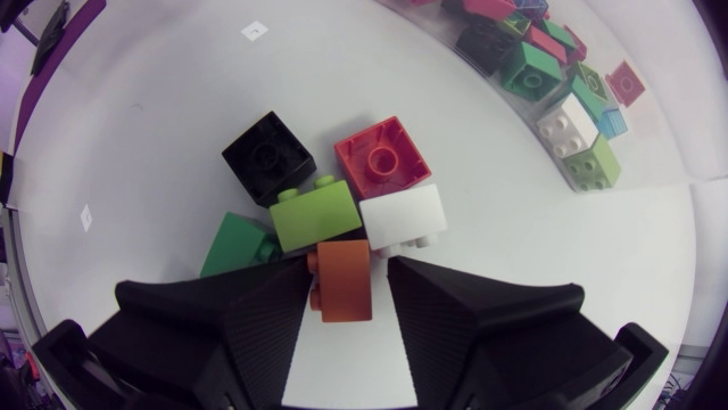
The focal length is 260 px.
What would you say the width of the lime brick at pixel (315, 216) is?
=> Around 2.0 centimetres across.
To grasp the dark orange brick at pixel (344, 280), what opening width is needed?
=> Around 2.5 centimetres across.
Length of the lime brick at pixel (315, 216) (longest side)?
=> Roughly 3.1 centimetres.
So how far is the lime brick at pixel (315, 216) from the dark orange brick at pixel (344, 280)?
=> The distance is about 3.9 centimetres.
